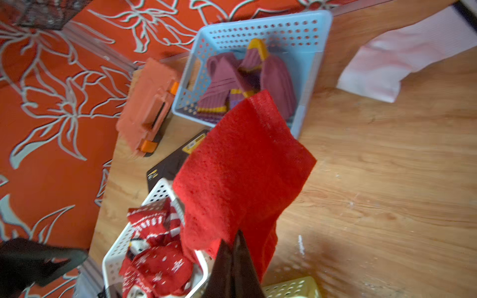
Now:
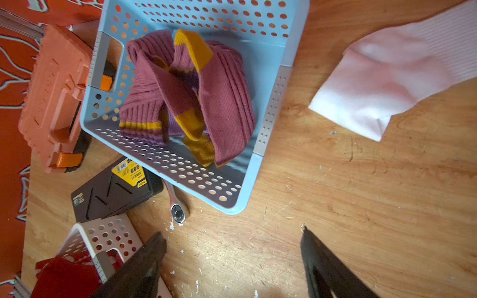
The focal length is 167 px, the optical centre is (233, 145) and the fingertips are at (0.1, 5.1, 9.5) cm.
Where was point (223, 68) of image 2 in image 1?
[275, 63]
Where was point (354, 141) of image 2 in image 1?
[374, 107]
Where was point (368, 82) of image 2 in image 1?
[378, 61]
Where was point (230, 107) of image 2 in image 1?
[279, 87]
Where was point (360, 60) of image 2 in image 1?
[371, 50]
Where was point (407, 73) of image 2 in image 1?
[407, 54]
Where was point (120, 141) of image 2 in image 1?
[200, 118]
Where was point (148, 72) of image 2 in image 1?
[224, 71]
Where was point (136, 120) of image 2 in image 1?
[209, 106]
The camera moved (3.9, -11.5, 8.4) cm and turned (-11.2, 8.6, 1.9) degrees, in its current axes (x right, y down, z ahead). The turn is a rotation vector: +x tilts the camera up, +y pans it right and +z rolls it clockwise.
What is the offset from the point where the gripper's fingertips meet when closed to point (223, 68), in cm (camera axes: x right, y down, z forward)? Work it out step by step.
Same point in image 1: (275, 63)
Lens distortion: small, but non-square pixels can throw off triangulation
Estimated depth ≈ 19.8 cm
Right of the camera ≈ -1.2 cm
Down from the camera ≈ -8.5 cm
From the fingertips = (right, down, depth) − fingertips = (-1.2, -8.5, 19.8) − (0.1, 5.1, 9.5) = (-1.3, -13.6, 10.3) cm
Between the fingers? no
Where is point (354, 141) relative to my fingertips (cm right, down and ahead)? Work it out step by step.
Same point in image 1: (374, 107)
Lens distortion: small
Without the rotation = (374, 107) rotated by (11.2, -8.6, -1.9) degrees = (341, 73)
Shift in y = 73 − 141 = -68 px
Pixels from centre = 73 − 145 = -72 px
Depth = (focal length × move down − pixels from centre × move ahead) / shift = (167 × (-11.5) − (-72) × 8.4) / (-68) = (-1920.5 − (-604.8)) / (-68) = -1315.7 / (-68) = 19.3 cm
Right of the camera = (x − centre x) × depth / focal length = (354 − 233) × 19.3 / 167 = 14.0 cm
Down from the camera = (y − centre y) × depth / focal length = (141 − 145) × 19.3 / 167 = -0.5 cm
From the fingertips = (right, down, depth) − fingertips = (14.0, -0.5, 19.3) − (0.1, 5.1, 9.5) = (13.9, -5.6, 9.8) cm
Between the fingers? no
